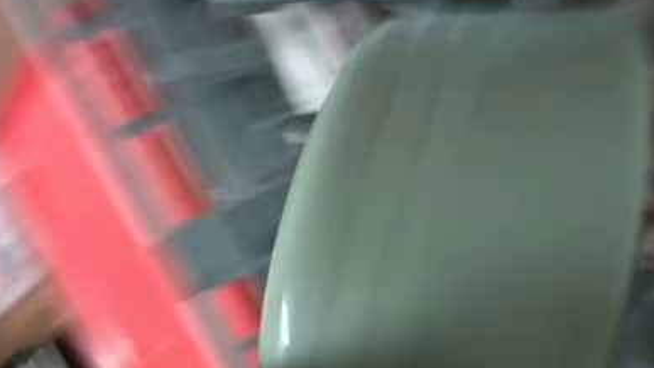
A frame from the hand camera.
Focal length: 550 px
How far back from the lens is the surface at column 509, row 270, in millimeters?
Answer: The surface at column 509, row 270 appears at a camera distance of 73 mm.
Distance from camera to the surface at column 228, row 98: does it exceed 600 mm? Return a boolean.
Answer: false
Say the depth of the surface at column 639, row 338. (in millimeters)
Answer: In camera coordinates, the surface at column 639, row 338 has a depth of 204 mm.
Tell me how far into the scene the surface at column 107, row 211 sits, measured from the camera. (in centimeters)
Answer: Seen from the camera, the surface at column 107, row 211 lies at a depth of 48.4 cm.
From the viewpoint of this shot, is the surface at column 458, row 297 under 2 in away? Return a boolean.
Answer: false
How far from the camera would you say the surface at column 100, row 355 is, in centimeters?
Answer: Seen from the camera, the surface at column 100, row 355 lies at a depth of 60.3 cm.
